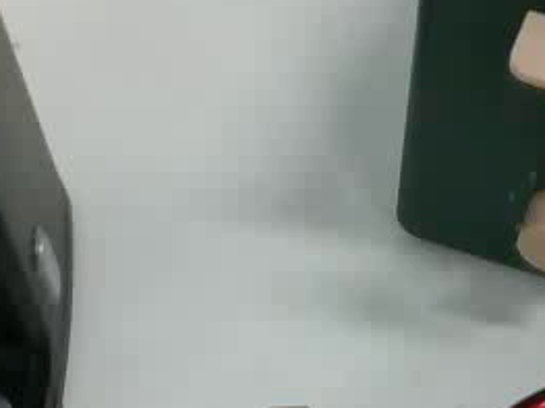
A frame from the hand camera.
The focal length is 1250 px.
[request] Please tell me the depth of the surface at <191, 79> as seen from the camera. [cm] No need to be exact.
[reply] Around 55 cm.
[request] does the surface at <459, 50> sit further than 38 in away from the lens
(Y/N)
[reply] N.
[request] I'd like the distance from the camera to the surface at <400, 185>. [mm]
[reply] Close to 467 mm.
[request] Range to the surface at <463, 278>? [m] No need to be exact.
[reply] 0.47 m or so.
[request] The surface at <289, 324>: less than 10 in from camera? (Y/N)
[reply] N.
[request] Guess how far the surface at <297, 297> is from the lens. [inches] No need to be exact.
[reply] Roughly 18 in from the viewpoint.
